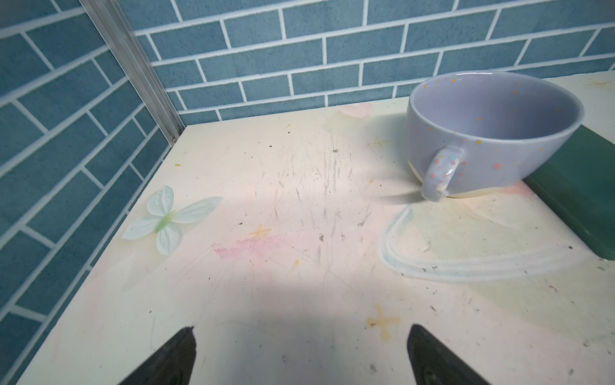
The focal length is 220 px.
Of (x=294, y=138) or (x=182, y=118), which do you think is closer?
(x=294, y=138)

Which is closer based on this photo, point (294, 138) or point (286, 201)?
point (286, 201)

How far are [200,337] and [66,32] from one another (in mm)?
397

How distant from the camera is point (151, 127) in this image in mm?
406

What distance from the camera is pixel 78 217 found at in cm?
27.7

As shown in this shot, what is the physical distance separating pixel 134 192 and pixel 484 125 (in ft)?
1.623

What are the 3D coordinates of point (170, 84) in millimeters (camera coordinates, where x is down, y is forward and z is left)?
(-208, 404, 246)

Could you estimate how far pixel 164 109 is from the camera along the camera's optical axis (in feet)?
1.356

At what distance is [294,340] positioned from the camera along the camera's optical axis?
0.539 feet

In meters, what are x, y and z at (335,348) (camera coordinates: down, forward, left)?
(0.099, 0.157, -0.025)

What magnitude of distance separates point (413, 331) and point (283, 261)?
13.5 cm

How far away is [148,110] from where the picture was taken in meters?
0.400

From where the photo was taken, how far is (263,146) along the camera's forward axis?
0.339 m

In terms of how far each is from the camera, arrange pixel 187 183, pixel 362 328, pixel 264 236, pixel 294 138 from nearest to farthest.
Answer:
pixel 362 328 → pixel 264 236 → pixel 187 183 → pixel 294 138

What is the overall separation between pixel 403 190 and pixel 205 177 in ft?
0.871

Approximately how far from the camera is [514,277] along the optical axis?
17.0cm

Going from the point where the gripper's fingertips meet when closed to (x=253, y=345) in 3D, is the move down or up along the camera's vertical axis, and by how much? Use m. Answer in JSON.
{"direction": "down", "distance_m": 0.052}

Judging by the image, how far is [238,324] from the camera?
0.584ft

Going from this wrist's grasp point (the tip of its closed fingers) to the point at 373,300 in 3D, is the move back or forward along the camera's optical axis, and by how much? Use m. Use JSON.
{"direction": "forward", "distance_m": 0.080}

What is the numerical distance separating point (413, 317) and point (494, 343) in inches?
1.97

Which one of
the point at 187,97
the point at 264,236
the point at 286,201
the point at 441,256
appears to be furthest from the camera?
the point at 187,97

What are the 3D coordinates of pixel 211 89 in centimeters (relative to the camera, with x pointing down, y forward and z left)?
(-19.9, 40.7, 17.1)

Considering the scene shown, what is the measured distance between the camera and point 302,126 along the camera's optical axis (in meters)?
0.361

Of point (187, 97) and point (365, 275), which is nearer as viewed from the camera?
point (365, 275)

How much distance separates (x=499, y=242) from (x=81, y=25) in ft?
1.821

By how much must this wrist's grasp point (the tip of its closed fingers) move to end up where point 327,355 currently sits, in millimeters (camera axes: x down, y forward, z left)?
(52, 62, -20)

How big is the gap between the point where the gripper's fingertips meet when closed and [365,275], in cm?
11.0
